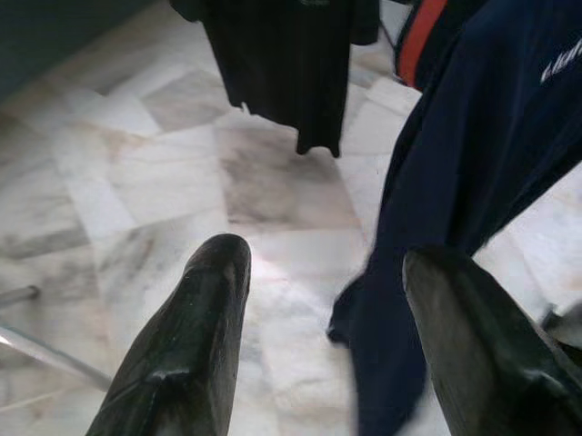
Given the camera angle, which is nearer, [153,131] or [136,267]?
[136,267]

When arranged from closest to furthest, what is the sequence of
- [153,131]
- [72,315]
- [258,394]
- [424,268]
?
[424,268] < [258,394] < [72,315] < [153,131]

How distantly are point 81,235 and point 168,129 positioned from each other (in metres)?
0.40

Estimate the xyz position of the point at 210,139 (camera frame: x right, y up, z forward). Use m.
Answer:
(-0.246, 0.234, 1.082)

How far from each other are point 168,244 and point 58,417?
41.9 centimetres

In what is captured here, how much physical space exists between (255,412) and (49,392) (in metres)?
0.45

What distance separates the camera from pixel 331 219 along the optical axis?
910 millimetres

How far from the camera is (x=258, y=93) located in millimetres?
853

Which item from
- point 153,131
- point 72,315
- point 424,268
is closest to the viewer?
point 424,268

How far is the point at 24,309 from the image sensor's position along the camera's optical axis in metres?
0.86

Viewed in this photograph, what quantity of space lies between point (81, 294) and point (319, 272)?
56.4 cm

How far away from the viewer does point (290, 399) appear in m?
0.72

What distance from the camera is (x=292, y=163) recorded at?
3.313 ft

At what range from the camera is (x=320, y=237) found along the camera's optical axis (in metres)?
0.89

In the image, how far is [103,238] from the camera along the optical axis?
0.94 m

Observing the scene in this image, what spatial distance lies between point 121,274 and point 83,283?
0.09 meters

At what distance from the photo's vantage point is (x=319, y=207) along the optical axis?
929 millimetres

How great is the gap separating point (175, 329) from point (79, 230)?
104.6cm

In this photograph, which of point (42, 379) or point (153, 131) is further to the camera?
point (153, 131)

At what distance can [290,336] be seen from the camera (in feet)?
2.57

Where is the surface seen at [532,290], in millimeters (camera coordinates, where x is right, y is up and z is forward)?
(523, -156, 804)

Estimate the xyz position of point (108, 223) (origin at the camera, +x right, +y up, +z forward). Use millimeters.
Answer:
(-485, -13, 959)

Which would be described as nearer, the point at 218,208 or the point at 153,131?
the point at 218,208
